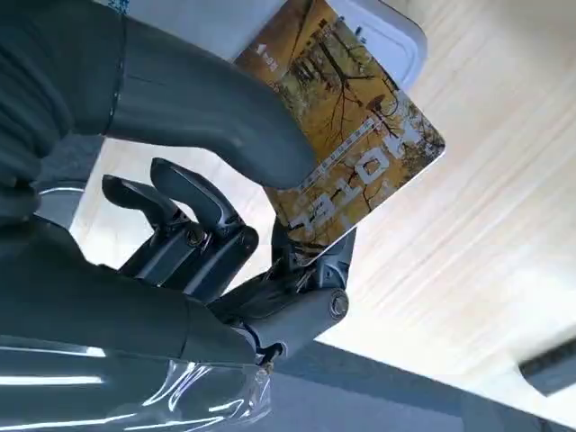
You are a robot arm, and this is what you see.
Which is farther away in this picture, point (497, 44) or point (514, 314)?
point (514, 314)

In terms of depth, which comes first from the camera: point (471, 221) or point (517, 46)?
point (517, 46)

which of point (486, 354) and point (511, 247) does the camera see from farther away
point (486, 354)

